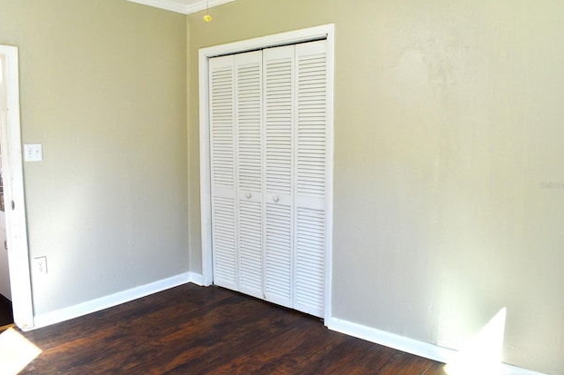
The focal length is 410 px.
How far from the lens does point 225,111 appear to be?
3.46 metres

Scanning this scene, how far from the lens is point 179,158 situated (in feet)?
12.1

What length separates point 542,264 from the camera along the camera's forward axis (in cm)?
211

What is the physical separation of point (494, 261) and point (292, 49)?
1907mm

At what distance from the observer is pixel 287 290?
320 cm

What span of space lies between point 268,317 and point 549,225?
1.93 metres

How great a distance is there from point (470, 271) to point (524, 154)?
0.70 metres

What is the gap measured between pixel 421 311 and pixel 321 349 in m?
0.67

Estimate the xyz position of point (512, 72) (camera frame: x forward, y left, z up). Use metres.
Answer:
(2.13, -1.19, 0.60)

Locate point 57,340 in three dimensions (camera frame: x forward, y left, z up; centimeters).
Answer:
(272, 148, -101)

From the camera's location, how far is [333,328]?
289 cm

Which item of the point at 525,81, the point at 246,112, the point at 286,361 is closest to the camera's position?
the point at 525,81

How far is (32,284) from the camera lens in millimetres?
2863

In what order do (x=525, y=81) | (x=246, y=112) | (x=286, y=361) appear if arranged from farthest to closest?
(x=246, y=112) → (x=286, y=361) → (x=525, y=81)

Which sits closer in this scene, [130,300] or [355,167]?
[355,167]

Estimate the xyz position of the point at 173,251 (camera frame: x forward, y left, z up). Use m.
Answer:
(3.71, 0.98, -0.58)

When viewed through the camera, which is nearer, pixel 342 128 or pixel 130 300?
pixel 342 128

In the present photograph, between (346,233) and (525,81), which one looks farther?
(346,233)

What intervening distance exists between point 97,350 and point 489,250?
95.2 inches

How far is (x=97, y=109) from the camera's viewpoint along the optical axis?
10.2 feet

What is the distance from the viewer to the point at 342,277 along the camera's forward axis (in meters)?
2.83

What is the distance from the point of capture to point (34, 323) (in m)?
2.87

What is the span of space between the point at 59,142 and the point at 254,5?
1739 mm
